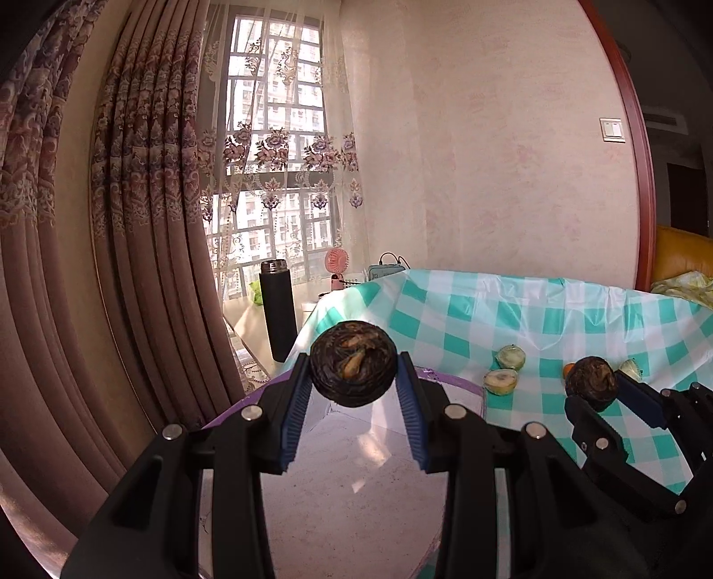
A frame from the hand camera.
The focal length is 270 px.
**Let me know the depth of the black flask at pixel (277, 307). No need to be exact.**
55cm

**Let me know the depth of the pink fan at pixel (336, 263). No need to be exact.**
93cm

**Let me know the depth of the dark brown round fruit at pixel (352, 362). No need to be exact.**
11cm

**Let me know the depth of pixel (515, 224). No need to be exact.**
91cm

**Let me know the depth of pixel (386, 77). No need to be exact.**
91cm

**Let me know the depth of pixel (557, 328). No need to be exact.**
48cm

